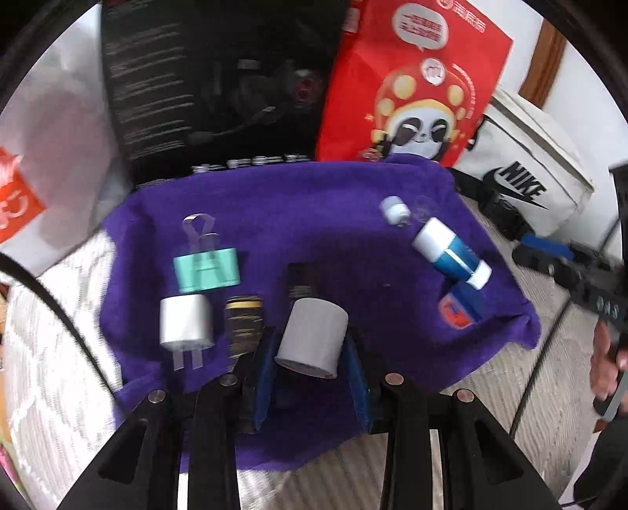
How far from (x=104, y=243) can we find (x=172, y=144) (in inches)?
4.62

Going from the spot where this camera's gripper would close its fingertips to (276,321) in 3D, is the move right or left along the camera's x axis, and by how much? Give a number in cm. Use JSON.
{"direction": "left", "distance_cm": 2.2}

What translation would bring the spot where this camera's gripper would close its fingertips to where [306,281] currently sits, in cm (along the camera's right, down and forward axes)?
(-0.2, -2.9, 3.5)

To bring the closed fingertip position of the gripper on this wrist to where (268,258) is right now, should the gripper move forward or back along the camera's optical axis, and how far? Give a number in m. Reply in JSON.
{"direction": "forward", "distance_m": 0.053}

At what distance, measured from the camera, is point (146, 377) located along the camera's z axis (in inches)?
3.92

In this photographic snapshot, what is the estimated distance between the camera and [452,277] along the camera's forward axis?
18.9 centimetres

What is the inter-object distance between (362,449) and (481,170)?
39.7 centimetres

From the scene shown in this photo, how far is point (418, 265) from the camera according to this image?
205 mm

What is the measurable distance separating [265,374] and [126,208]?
17.3cm

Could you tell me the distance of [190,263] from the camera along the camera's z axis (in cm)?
15.1

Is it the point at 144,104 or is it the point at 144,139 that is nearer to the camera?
the point at 144,104

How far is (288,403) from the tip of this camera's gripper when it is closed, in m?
0.05

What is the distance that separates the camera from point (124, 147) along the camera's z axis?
15.0 cm

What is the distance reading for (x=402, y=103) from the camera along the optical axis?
7.57 inches

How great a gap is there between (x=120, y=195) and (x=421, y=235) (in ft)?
0.99

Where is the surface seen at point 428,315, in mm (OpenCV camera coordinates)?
(96, 35, 178)

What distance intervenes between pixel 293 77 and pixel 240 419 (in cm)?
24.0

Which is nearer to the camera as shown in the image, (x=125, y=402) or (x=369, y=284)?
(x=125, y=402)

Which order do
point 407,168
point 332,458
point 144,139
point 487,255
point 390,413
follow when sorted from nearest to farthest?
point 390,413
point 332,458
point 144,139
point 487,255
point 407,168

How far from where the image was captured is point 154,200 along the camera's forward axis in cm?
16.5

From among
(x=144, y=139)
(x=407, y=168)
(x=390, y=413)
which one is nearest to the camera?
(x=390, y=413)

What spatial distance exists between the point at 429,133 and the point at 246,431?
0.32 m

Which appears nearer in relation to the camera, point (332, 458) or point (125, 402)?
point (125, 402)

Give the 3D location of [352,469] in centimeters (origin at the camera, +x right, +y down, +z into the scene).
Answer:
(2.7, 12.7, 11.5)

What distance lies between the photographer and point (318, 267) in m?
0.19

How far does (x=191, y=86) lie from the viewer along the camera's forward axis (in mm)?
136

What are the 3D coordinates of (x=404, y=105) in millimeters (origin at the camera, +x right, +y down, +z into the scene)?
(100, -176, 194)
